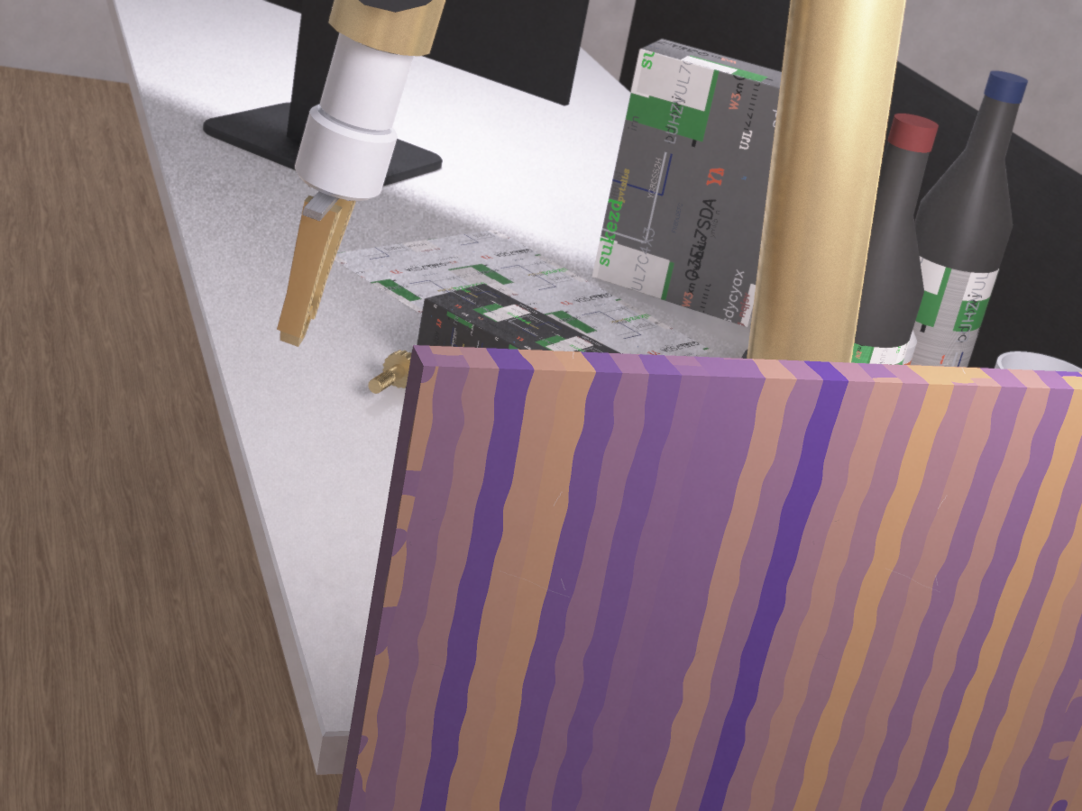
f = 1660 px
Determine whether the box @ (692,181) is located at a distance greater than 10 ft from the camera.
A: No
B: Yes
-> A
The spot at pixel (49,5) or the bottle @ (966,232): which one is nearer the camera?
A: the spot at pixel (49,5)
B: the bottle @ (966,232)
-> B
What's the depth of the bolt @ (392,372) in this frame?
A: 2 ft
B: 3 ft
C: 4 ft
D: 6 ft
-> C
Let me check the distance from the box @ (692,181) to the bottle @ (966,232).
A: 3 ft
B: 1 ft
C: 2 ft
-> B
